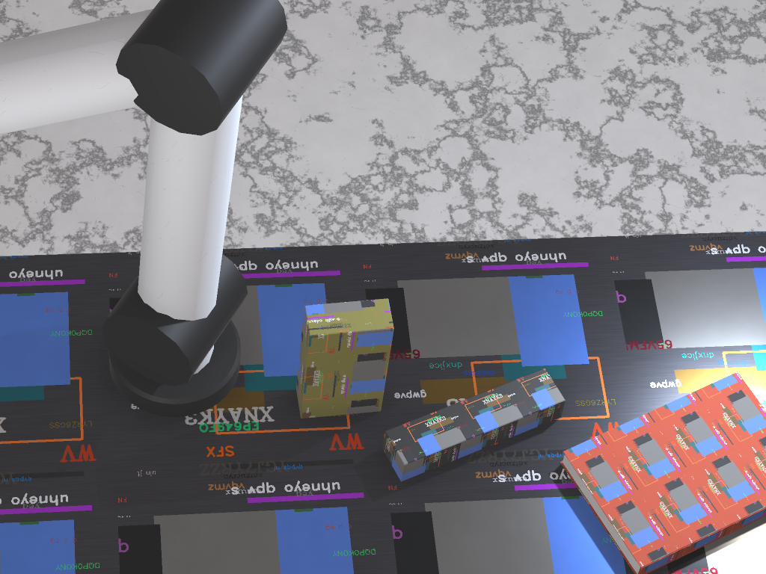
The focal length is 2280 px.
Q1. Estimate the distance from the camera to the box @ (344, 357).
A1. 2.40 m.

Q2. Estimate the true distance between the box @ (344, 357) and the spot at (360, 539).
A2. 0.19 m.

Q3. What distance is the spot at (379, 302) from the camera at?
A3. 2.38 m.

Q4. The spot at (113, 247) vs the spot at (360, 539): how much deeper into the scene is the first?
A4. 1.02 m.

Q5. How far does the spot at (381, 357) lie from the point of view of this shot?
A5. 2.41 m.

Q6. Distance of the spot at (323, 300) from the lens?
A6. 2.58 m.

